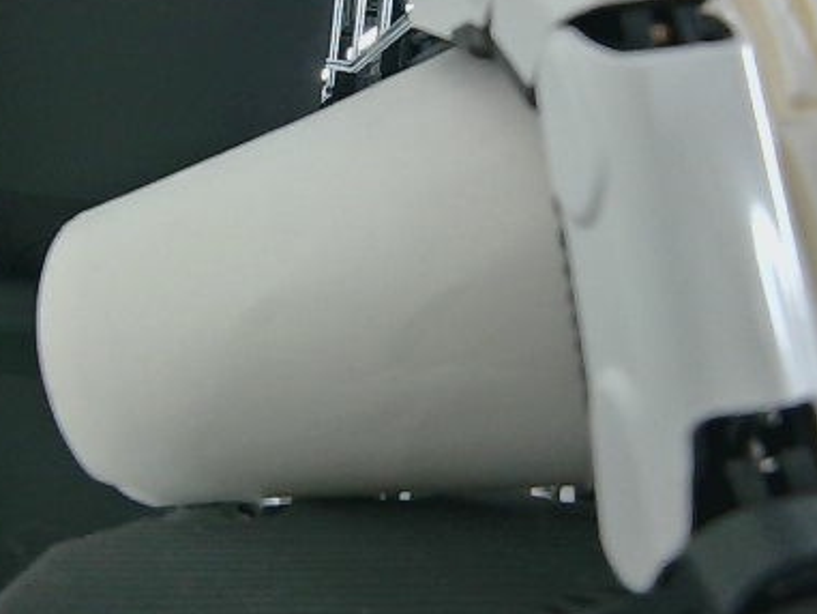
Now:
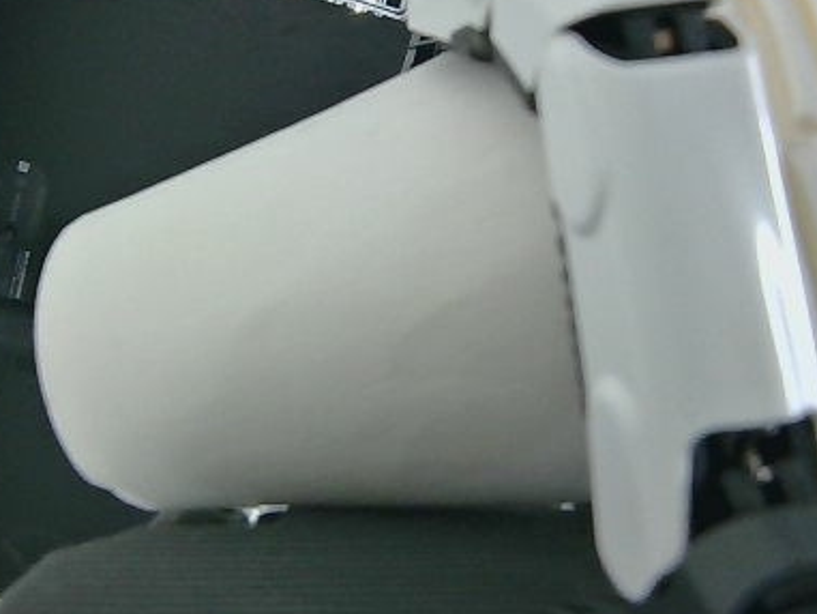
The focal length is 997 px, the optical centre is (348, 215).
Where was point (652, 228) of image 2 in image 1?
moved
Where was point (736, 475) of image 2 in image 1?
on the gripper
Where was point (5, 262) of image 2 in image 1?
out of view
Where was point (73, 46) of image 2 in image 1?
out of view
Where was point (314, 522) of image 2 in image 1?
on the gripper
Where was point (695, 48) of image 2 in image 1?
on the gripper
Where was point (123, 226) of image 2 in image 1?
moved
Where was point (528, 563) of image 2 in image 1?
on the gripper
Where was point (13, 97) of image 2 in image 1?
out of view
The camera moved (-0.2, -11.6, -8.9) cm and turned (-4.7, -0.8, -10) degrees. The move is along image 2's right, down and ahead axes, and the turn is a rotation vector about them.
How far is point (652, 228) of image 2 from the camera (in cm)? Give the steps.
Match in image 1: it moved, so can't triangulate
Depth ≈ 8.7 cm
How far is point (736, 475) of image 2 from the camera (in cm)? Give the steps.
Match in image 1: it moves with the camera, so can't triangulate
Depth ≈ 8.6 cm
